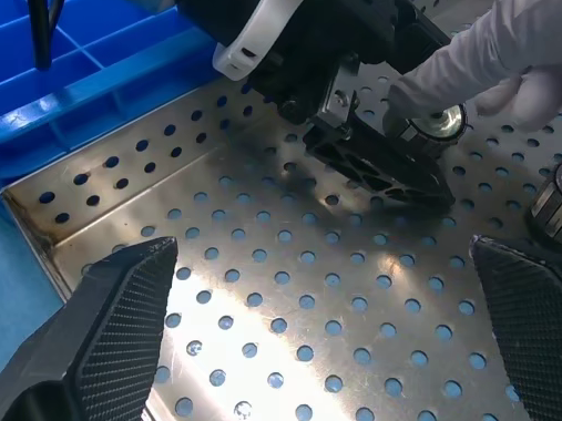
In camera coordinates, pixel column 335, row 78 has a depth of 16.7cm.
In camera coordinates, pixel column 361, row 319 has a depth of 18.1cm.
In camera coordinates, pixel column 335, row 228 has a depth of 20.8cm.
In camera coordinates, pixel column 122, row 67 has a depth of 18.7cm.
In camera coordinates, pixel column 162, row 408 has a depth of 16.0cm.
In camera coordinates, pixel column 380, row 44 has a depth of 16.2cm.
